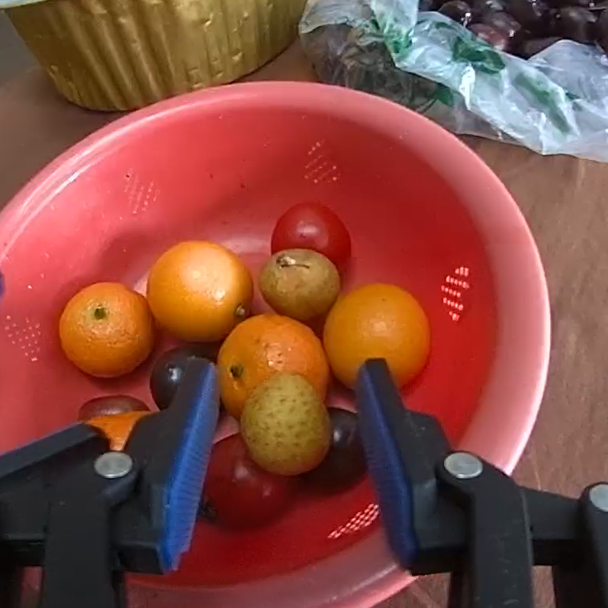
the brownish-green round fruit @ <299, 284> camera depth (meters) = 0.159
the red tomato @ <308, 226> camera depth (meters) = 0.182
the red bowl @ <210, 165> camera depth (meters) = 0.207
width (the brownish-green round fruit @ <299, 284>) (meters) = 0.026
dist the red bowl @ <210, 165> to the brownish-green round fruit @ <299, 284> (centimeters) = 7.7
